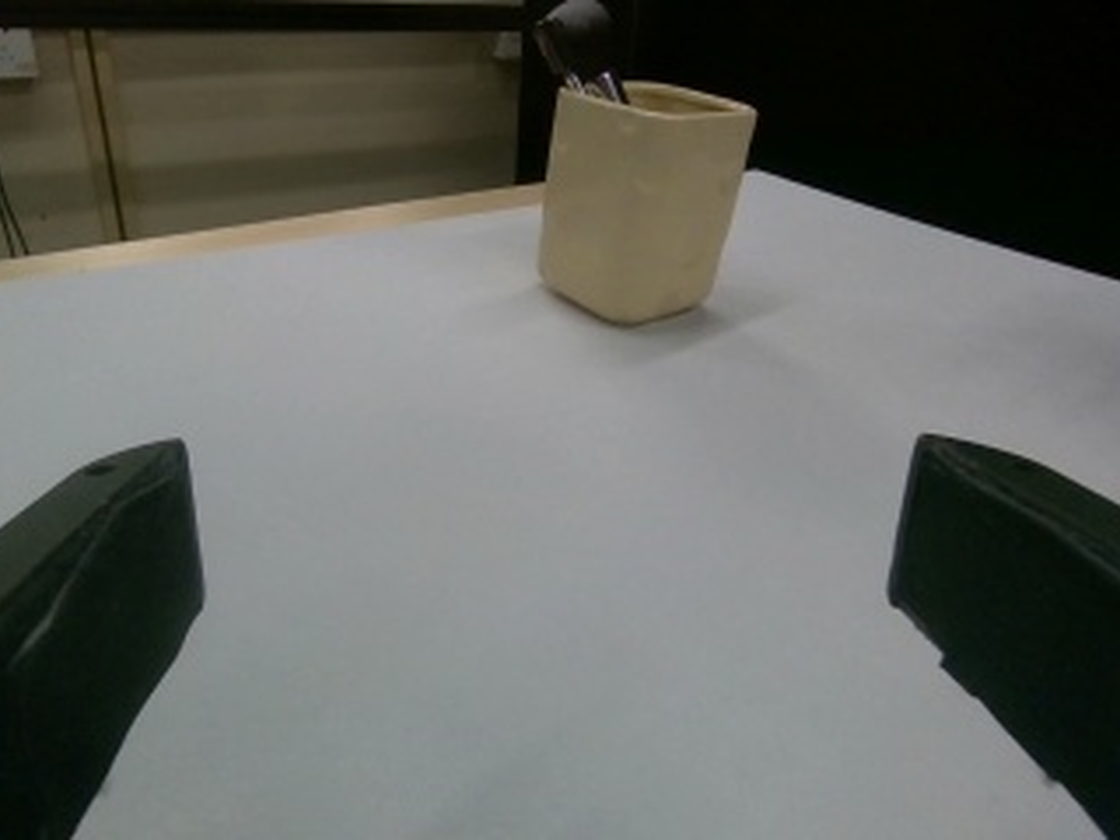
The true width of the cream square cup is 0.10 metres.
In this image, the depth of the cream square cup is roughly 0.36 metres.
